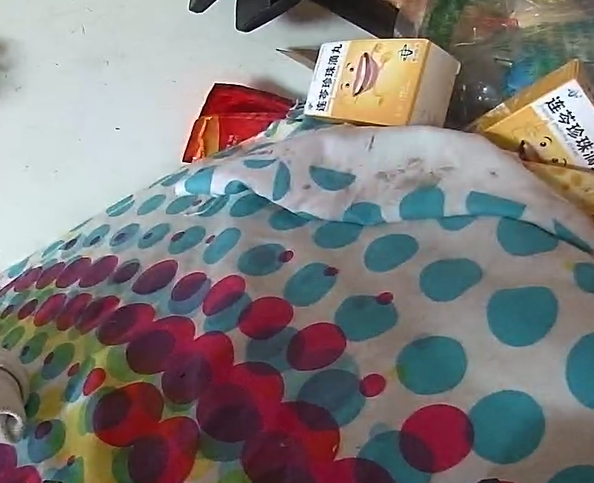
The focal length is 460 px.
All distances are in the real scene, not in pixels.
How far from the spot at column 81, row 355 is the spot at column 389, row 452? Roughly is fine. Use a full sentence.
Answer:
The distance separating the spot at column 389, row 452 and the spot at column 81, row 355 is roughly 17 cm.
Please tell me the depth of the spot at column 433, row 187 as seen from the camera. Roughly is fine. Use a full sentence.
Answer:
In camera coordinates, the spot at column 433, row 187 has a depth of 19 cm.
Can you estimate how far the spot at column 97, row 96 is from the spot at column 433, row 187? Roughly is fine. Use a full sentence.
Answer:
A string stretched from the spot at column 433, row 187 to the spot at column 97, row 96 would measure 26 cm.
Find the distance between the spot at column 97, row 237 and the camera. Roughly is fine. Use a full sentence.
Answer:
The estimated depth of the spot at column 97, row 237 from the camera is 32 cm.
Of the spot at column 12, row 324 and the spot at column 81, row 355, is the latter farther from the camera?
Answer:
no
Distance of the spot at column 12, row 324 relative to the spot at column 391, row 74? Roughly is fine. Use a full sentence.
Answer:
Between the spot at column 391, row 74 and the spot at column 12, row 324, the distance is 29 cm.
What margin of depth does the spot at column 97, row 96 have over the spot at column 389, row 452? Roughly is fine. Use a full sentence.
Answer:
Measured from the camera, the spot at column 97, row 96 sits behind the spot at column 389, row 452 by 20 cm.
